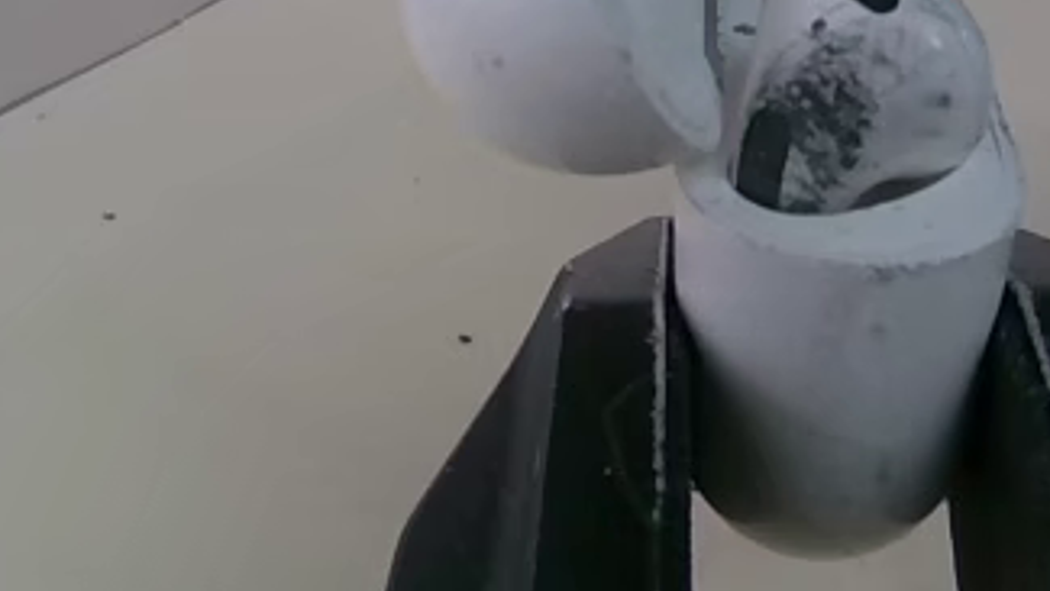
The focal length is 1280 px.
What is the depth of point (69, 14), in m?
0.29
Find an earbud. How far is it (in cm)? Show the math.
Position in the image: (867, 104)
Edge pixels: (747, 79), (990, 79)
Apparent size = 990 − 747 = 243 px
Actual size ≈ 1.4 cm
Distance = focal length × actual size / apparent size = 1280 × 1.4 / 243 = 7.4 cm
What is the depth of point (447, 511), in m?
0.07
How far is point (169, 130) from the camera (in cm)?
25.2
